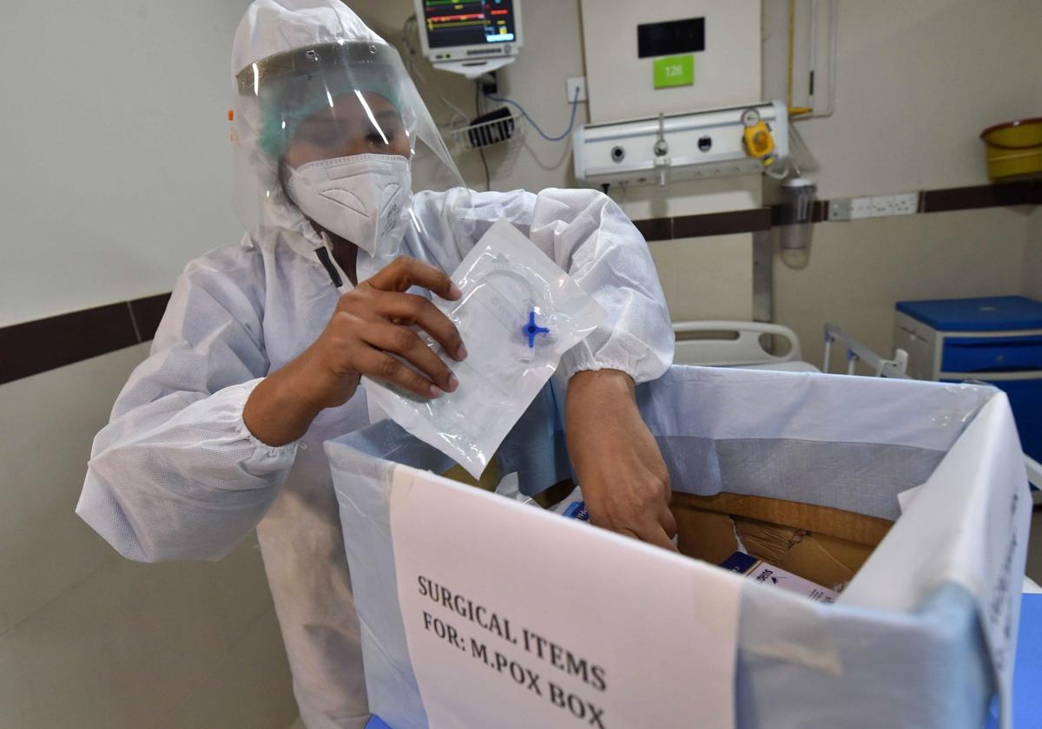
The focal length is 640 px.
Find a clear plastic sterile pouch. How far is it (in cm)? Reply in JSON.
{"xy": [498, 348], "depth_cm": 58.7}
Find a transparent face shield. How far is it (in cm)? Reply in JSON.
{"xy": [337, 147], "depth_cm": 72.7}
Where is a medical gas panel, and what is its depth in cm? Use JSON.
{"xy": [682, 147], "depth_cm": 152.2}
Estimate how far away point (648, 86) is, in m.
1.551
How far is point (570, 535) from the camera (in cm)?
40.4
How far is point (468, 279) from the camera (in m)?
0.597
